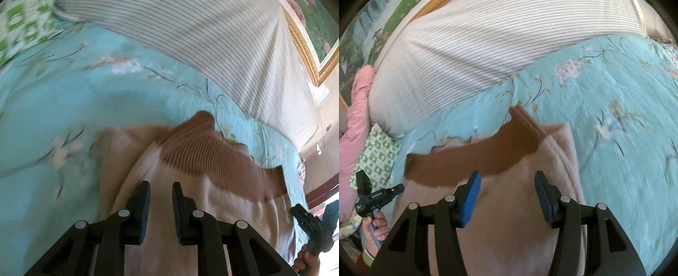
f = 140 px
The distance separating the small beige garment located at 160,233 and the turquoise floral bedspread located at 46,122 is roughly 15 cm.
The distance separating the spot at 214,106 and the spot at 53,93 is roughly 27 cm.
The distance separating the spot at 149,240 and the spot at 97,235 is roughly 5 cm.
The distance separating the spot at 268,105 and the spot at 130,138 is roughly 48 cm.
